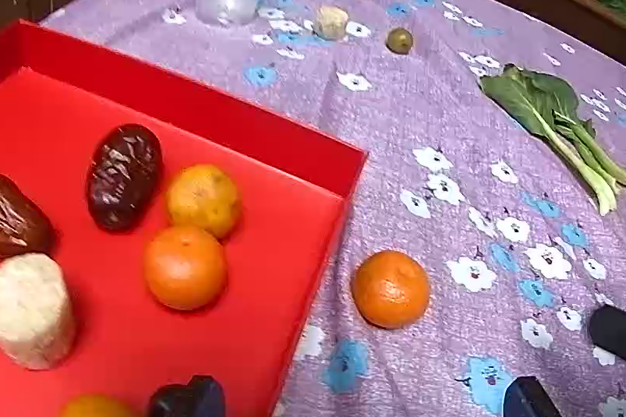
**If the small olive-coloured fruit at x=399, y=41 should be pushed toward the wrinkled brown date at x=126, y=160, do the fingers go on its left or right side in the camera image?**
right

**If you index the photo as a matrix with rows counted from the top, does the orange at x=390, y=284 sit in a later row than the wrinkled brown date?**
yes

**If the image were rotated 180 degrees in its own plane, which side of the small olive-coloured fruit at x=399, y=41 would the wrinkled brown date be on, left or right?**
right

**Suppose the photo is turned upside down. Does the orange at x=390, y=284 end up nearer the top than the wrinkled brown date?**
yes

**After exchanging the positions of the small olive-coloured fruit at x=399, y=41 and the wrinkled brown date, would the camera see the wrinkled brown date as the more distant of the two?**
yes

